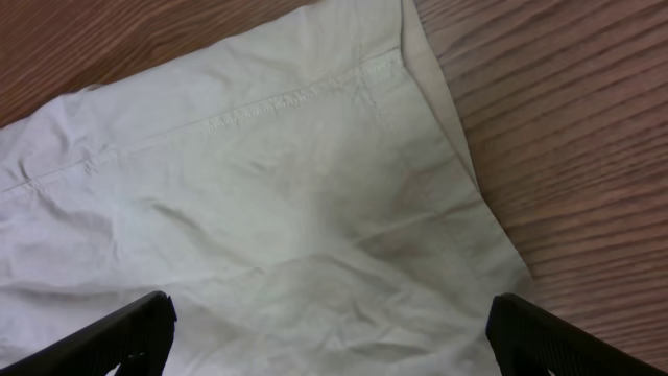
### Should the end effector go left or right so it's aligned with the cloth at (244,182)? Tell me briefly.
My answer: left.

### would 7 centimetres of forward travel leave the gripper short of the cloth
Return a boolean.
True

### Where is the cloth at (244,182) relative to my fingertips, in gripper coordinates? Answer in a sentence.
The gripper should go 6.1 centimetres left, 2.5 centimetres down and 14.6 centimetres forward.

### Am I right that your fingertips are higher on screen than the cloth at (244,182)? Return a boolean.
False.

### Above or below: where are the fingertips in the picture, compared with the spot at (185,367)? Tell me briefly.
In the picture, the fingertips are above the spot at (185,367).

